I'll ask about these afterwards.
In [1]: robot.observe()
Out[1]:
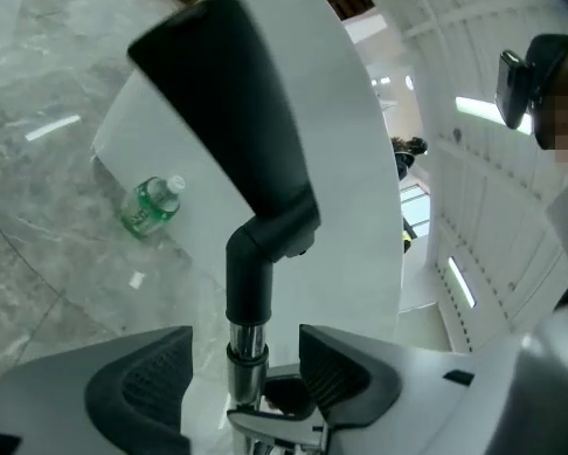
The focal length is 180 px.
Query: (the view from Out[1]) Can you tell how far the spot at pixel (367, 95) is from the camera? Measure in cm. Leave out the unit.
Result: 24.1
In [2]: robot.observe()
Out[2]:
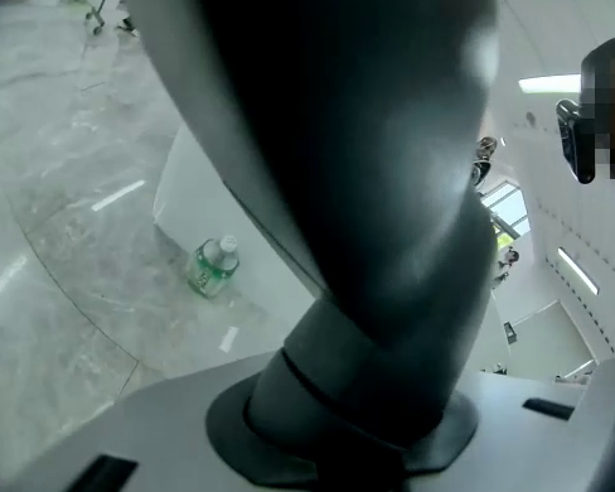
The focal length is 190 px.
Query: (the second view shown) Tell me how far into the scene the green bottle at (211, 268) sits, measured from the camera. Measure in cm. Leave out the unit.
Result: 39.6
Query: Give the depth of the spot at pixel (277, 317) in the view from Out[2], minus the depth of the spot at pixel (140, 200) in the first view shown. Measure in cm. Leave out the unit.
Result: 31.8
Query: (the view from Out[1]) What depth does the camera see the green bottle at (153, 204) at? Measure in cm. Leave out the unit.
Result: 28.9
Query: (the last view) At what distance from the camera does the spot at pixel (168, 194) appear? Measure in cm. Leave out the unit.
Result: 43.4
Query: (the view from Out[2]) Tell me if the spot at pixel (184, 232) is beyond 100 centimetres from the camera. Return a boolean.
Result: false
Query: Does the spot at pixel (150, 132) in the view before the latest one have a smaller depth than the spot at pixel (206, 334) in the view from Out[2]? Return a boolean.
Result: true
